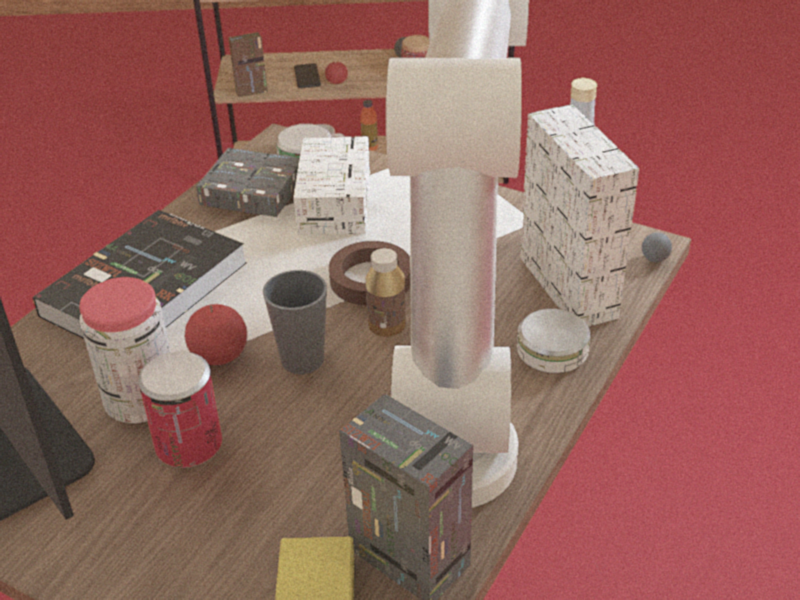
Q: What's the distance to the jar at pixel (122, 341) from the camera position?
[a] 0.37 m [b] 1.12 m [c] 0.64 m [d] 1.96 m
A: b
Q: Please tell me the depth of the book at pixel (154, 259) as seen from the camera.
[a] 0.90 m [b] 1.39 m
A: b
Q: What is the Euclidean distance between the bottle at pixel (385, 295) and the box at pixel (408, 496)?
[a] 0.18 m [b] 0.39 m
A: b
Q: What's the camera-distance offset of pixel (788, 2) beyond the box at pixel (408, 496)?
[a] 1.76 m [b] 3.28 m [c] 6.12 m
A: b
